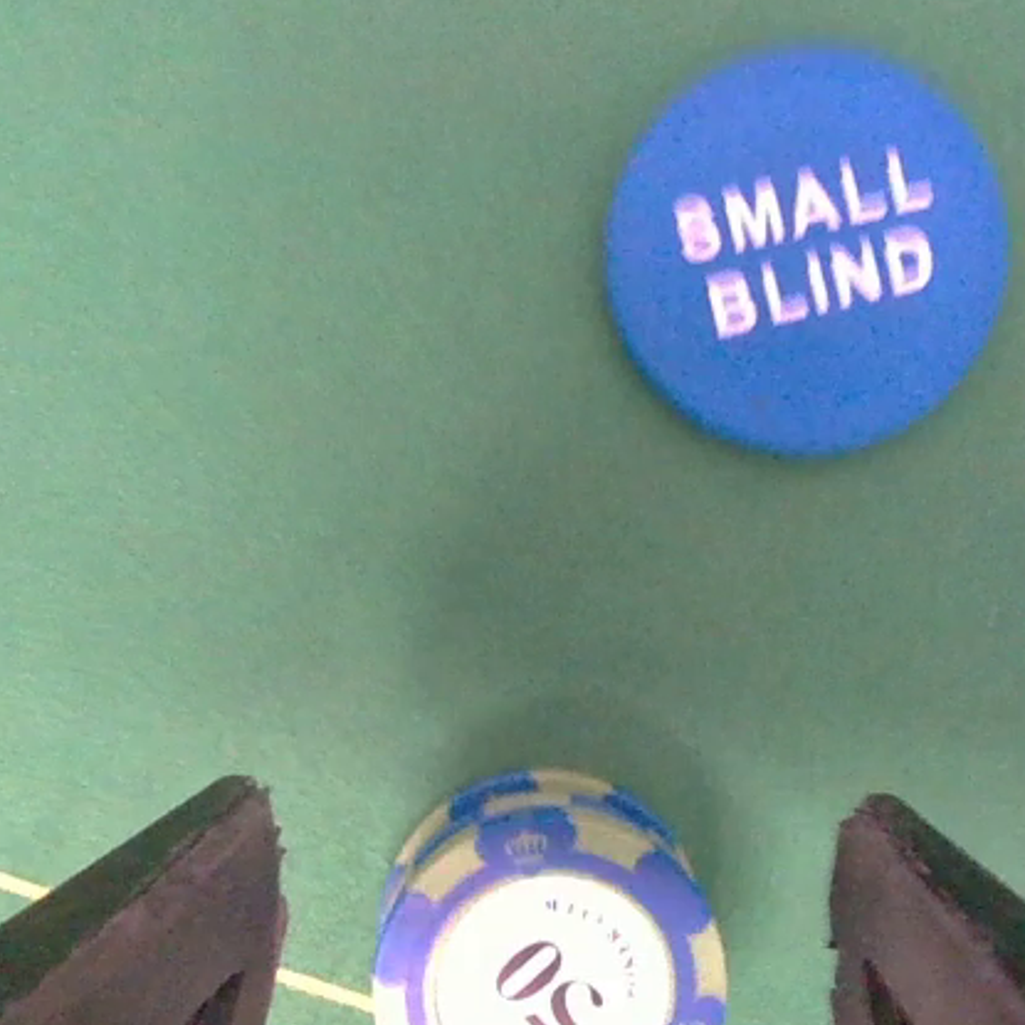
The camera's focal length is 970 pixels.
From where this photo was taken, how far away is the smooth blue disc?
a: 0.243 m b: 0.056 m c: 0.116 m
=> c
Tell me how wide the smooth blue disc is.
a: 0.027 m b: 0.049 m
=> b
